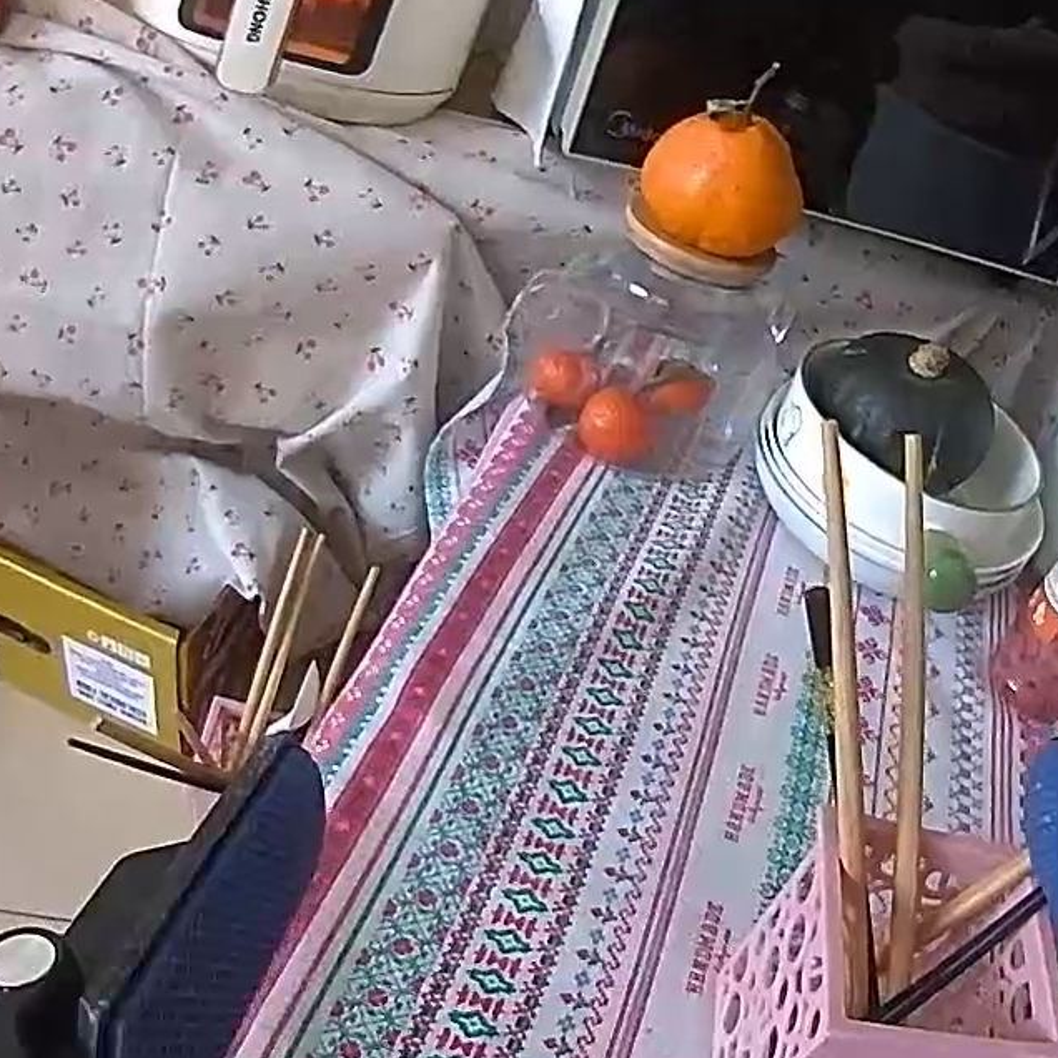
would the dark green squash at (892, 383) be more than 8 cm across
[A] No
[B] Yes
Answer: B
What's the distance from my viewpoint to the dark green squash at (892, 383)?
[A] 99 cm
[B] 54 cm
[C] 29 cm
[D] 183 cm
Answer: B
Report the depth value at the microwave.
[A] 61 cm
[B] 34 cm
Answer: A
